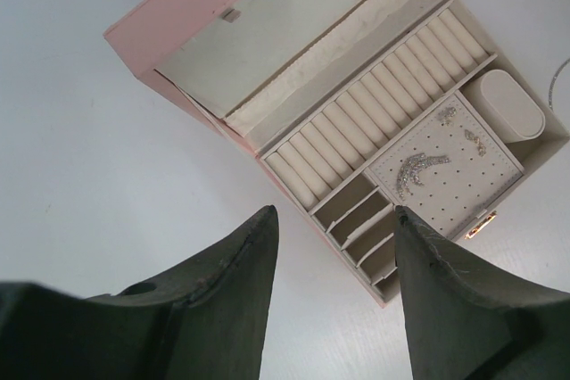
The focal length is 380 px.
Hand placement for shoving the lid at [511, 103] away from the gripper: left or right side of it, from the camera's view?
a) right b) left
b
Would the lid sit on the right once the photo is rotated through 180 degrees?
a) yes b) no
b
